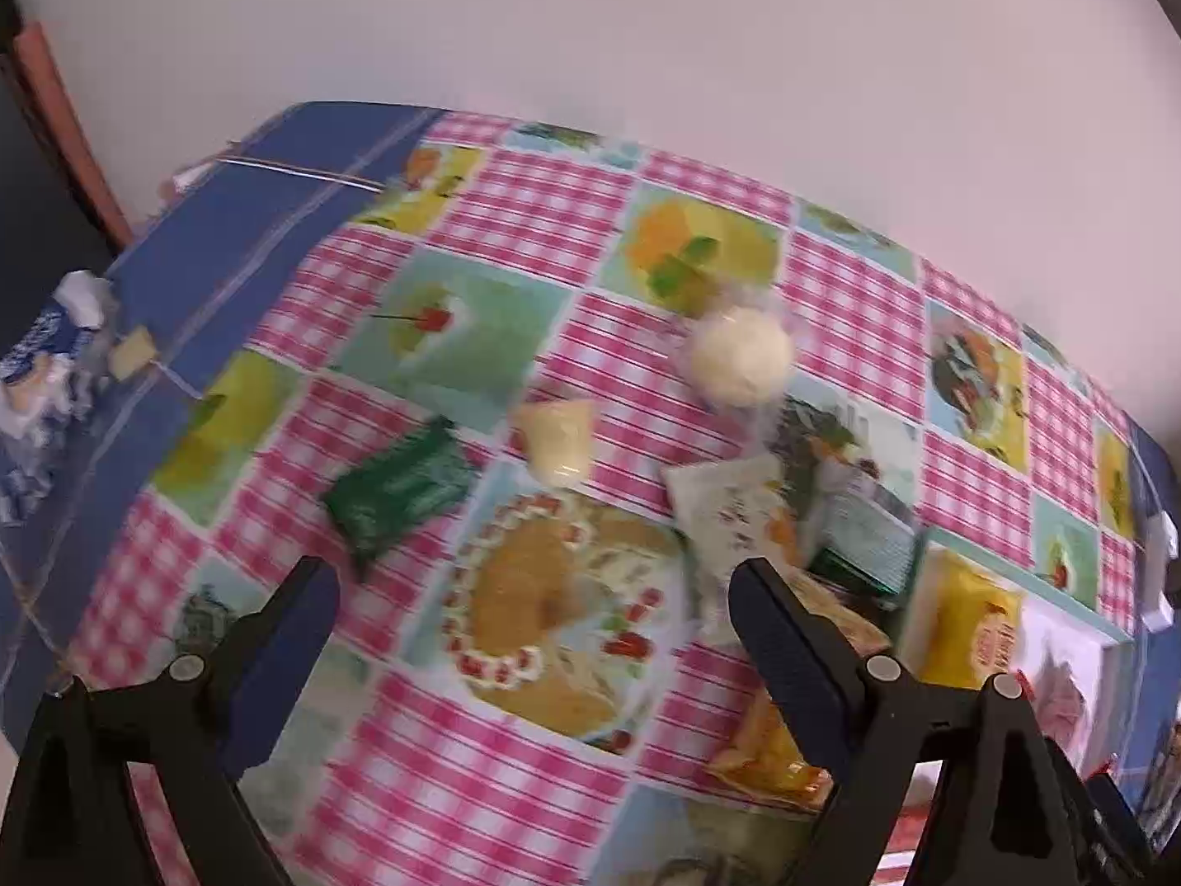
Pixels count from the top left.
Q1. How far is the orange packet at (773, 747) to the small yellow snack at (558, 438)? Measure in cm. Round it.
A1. 17 centimeters

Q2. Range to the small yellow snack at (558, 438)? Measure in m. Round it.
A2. 0.23 meters

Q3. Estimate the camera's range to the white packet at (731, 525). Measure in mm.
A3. 222 millimeters

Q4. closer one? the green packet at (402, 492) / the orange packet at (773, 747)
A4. The orange packet

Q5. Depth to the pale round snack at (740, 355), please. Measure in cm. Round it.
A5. 24 centimeters

